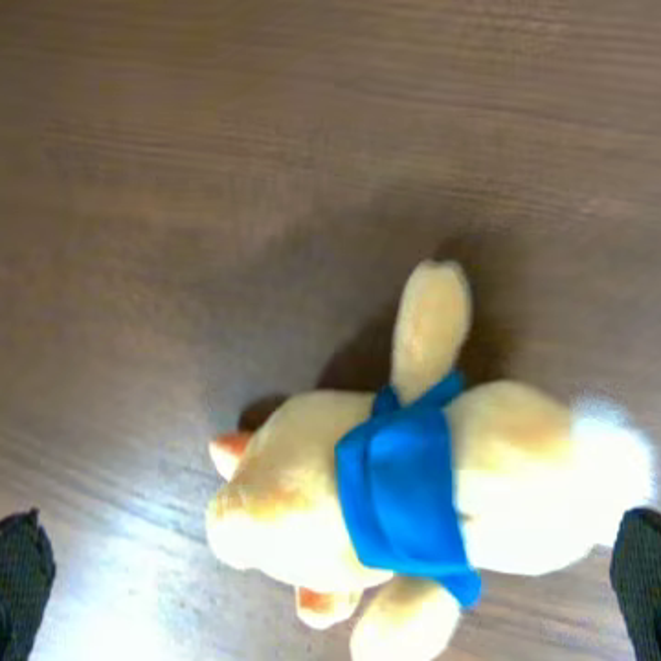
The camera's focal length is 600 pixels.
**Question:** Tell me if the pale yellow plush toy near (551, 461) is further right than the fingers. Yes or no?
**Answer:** Yes

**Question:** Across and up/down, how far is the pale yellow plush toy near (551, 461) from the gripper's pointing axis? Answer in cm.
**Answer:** 5 to the right and 2 down

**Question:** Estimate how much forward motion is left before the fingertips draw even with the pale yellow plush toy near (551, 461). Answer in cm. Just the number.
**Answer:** 5

